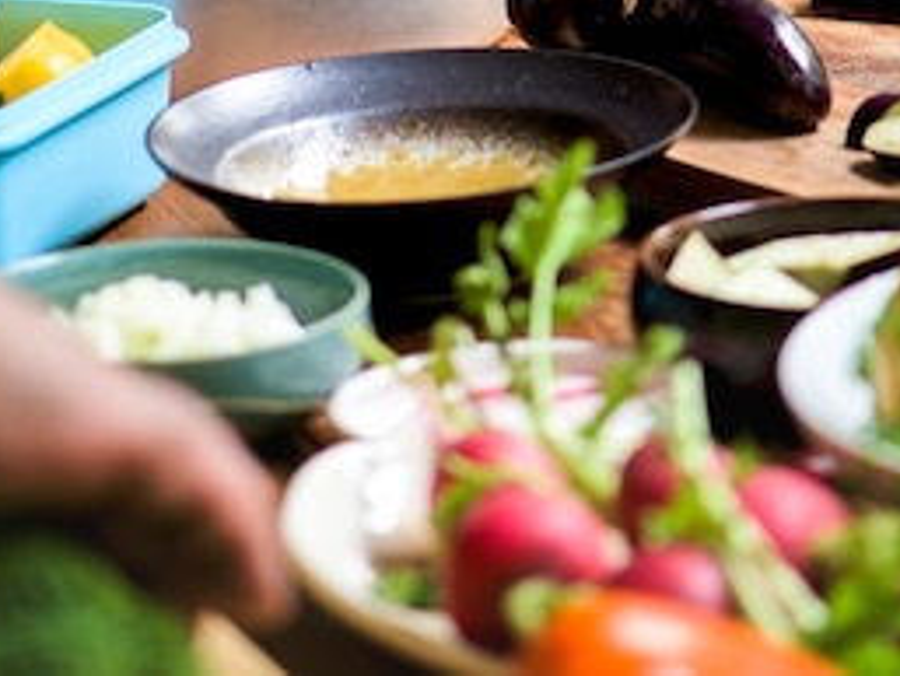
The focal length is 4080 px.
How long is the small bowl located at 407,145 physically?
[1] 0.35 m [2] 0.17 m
[2] 0.17 m

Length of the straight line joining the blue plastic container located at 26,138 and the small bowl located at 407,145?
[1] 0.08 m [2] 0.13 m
[2] 0.13 m

